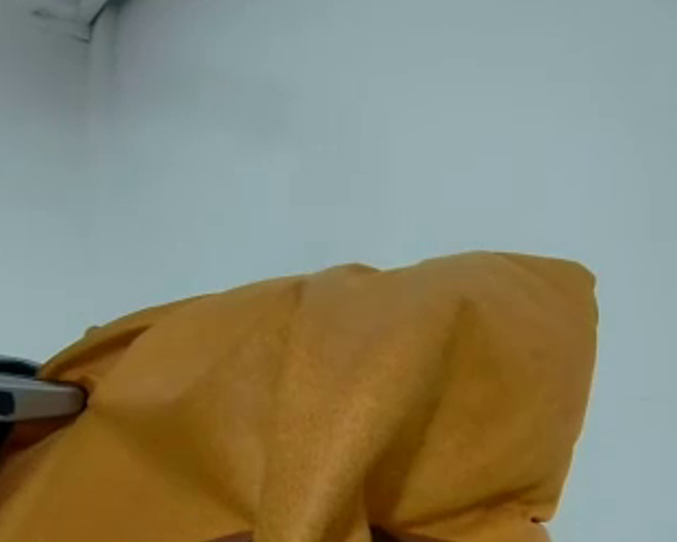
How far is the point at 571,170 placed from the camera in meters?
0.599

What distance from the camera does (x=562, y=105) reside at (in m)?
0.609

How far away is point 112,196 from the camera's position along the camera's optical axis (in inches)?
49.52

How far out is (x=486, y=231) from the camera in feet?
2.204

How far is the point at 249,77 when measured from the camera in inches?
38.27

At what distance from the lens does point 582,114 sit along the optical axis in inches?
23.23

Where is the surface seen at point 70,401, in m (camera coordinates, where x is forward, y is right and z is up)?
(0.201, -0.212, -0.088)

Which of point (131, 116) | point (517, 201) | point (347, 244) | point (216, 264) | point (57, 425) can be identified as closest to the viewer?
point (57, 425)

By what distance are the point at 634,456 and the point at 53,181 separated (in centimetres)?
227.2

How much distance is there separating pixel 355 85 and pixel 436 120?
22.8 cm

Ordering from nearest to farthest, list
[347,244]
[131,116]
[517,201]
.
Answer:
[517,201] < [347,244] < [131,116]

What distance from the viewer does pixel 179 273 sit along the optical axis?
106.1 centimetres

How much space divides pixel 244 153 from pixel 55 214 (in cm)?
103.8

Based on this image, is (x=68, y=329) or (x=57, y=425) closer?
(x=57, y=425)

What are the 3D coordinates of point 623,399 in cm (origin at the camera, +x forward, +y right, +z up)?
(51.4, 58.5, -21.8)

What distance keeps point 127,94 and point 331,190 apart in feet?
3.670

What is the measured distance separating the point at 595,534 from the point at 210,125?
1550 millimetres

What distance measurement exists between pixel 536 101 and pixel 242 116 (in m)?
0.757

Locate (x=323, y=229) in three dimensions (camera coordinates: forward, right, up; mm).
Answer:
(835, -37, 102)

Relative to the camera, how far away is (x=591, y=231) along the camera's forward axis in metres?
0.577

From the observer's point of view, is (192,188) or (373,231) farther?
(192,188)

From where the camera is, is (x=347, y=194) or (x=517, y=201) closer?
(x=517, y=201)

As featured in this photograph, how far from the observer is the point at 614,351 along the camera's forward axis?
535 millimetres
